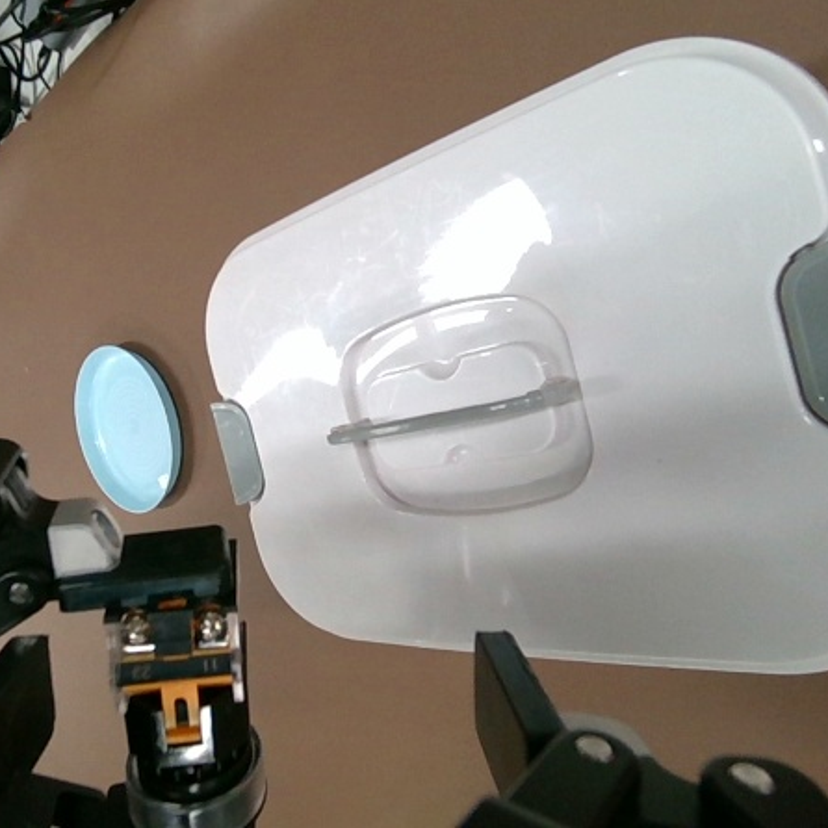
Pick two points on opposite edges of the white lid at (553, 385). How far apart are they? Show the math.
True size ~ 24.9 cm
Endpoints: (553, 88), (553, 658)
Size in pixels = 658 - 88 = 570 px
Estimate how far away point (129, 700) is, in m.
0.20
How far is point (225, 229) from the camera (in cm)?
65.4
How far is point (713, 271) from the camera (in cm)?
25.6
